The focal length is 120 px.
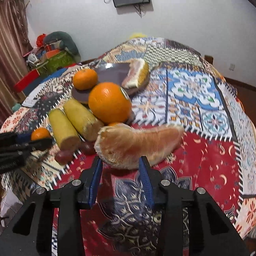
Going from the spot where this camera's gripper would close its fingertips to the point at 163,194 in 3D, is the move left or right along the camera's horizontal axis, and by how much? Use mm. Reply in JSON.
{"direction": "right", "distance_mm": 32}

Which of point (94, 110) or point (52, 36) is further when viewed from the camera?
point (52, 36)

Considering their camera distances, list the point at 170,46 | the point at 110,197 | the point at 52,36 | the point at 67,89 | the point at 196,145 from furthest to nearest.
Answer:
the point at 52,36, the point at 170,46, the point at 67,89, the point at 196,145, the point at 110,197

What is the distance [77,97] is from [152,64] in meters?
0.301

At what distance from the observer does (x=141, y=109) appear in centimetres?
20.2

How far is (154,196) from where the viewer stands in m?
0.068

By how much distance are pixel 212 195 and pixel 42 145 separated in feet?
0.817

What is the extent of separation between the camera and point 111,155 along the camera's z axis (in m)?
0.116

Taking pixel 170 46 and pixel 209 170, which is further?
pixel 170 46

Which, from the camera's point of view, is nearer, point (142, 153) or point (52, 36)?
point (142, 153)

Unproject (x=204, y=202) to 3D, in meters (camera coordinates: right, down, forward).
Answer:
(0.050, 0.046, 0.055)

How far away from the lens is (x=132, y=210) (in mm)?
101

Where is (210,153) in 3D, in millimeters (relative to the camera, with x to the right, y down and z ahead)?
(122, 37, 147)

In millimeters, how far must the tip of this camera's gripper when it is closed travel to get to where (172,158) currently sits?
64

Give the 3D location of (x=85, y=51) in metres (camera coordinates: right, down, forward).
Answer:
(-0.584, -1.101, 1.417)

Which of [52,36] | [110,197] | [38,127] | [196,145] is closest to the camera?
[110,197]

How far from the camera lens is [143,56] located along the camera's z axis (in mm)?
458

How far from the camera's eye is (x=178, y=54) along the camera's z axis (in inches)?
17.48

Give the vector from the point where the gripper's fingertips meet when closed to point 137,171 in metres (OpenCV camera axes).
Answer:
(0.019, 0.009, 0.004)

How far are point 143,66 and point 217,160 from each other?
23.7 centimetres

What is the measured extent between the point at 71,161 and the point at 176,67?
33.4 centimetres

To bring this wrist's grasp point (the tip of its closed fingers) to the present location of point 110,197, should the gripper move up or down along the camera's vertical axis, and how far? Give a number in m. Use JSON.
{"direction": "down", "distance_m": 0.033}

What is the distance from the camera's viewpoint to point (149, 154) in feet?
0.433

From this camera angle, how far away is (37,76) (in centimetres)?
87.9

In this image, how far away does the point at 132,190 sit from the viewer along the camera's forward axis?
116mm

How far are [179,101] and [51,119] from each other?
23.4 centimetres

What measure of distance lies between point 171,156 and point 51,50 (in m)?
1.863
